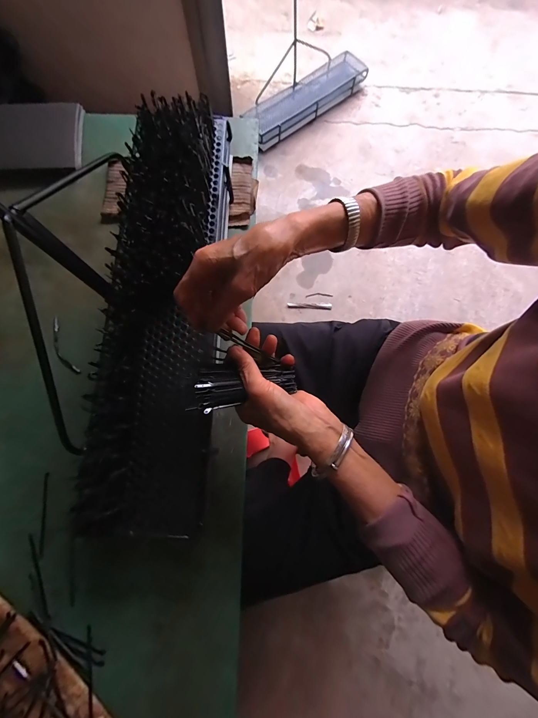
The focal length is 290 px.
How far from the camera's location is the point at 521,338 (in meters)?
0.236

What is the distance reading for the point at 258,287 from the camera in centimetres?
28.5

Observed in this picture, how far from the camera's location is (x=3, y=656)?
0.367 metres

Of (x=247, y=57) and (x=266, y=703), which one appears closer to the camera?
(x=266, y=703)

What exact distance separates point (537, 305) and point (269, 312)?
3.023 feet

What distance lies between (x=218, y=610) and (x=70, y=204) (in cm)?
70.0

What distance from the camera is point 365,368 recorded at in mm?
471

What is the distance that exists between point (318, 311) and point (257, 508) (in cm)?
77.0

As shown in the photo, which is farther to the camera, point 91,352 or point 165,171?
point 91,352

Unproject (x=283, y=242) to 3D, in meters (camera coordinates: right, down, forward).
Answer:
(0.013, -0.109, 0.272)

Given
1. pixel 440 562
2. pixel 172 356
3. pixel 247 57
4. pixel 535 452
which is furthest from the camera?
pixel 247 57

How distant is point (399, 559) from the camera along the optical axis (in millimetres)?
272

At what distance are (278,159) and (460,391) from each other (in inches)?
55.64

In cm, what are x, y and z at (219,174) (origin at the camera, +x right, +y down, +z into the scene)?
(-7.7, -28.5, 45.1)

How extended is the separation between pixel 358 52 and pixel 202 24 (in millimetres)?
1233

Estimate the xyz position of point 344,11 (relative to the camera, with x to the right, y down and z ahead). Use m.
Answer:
(0.441, -2.021, 1.700)

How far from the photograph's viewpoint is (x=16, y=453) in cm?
44.4

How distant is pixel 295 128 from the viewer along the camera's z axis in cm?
133.7

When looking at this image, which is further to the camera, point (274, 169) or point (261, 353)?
point (274, 169)

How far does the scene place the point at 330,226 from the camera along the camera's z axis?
298 mm

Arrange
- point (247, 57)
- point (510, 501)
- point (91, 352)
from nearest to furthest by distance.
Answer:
point (510, 501) → point (91, 352) → point (247, 57)

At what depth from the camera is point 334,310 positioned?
1.157m

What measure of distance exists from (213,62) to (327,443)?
4.739ft
